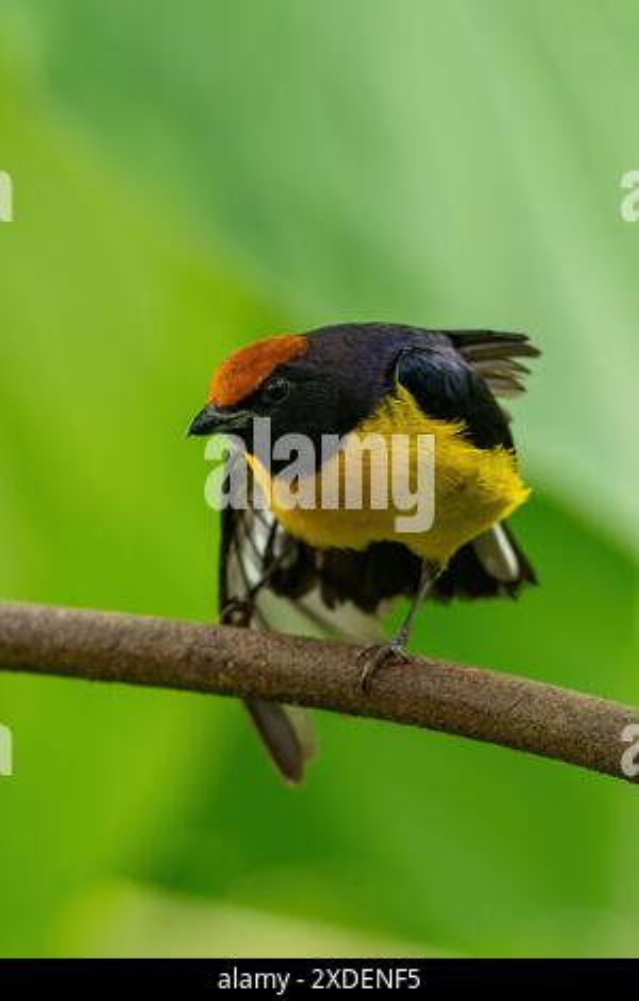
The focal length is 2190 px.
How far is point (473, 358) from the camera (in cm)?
40.1
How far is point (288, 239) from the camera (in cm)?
27.1
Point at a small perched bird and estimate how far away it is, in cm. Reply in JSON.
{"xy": [365, 537], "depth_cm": 39.1}
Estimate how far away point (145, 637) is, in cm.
32.4
